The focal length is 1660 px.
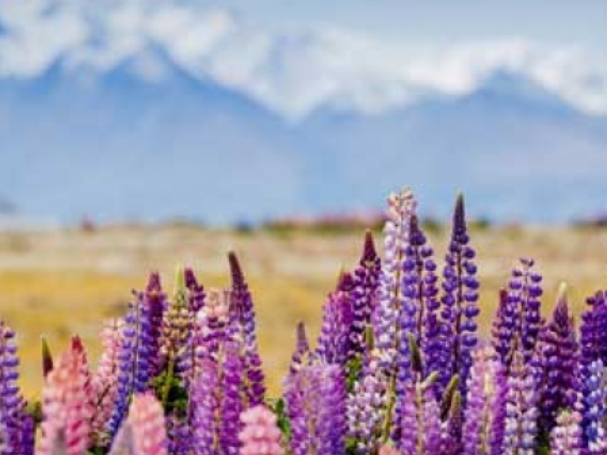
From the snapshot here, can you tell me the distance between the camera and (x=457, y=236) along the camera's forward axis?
5041 mm

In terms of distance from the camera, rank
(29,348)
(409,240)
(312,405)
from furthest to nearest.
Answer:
1. (29,348)
2. (409,240)
3. (312,405)

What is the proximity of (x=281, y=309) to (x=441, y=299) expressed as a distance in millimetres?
59624

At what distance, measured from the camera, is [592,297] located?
5288 millimetres

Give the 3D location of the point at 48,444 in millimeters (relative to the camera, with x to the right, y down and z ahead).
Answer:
(-504, 430, 3264)

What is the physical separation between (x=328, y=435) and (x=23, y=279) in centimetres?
7521

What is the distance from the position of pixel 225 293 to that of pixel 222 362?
59 cm

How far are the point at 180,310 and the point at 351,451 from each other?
71 cm

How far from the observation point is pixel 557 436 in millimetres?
4164

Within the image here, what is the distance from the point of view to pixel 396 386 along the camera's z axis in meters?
4.73

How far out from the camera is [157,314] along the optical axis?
5163 millimetres

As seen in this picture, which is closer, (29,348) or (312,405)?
(312,405)

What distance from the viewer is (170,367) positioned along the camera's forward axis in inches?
203

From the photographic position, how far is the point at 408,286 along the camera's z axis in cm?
485

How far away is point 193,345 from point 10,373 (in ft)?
2.60

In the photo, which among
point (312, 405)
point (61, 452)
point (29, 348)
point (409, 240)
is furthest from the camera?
point (29, 348)

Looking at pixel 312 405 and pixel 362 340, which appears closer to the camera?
pixel 312 405

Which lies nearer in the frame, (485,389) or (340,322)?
(485,389)

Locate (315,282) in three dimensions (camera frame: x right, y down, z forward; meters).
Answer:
(0.52, 2.47, 74.39)

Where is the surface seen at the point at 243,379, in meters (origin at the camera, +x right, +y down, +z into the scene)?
(-0.15, 0.39, 4.23)

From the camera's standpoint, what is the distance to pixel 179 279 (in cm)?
513

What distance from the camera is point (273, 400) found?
19.1 feet

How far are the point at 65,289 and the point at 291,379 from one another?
6850cm
